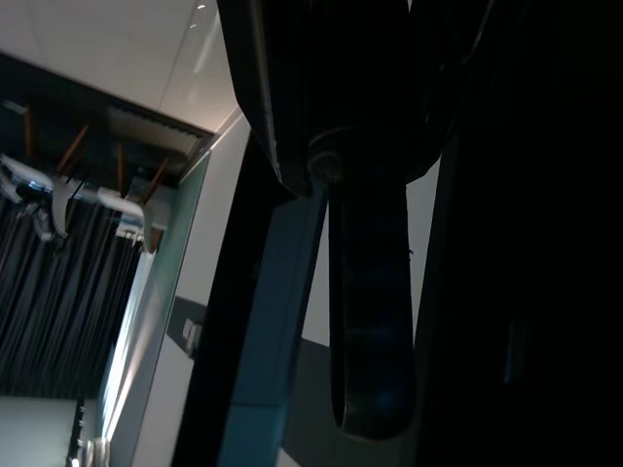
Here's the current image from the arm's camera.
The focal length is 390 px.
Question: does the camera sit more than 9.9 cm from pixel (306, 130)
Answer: No.

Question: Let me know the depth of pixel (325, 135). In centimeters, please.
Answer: 7.0 cm.

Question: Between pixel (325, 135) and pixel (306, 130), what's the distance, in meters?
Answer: 0.004 m.

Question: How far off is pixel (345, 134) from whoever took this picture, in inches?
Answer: 2.7 in.

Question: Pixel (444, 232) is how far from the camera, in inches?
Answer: 22.7 in.

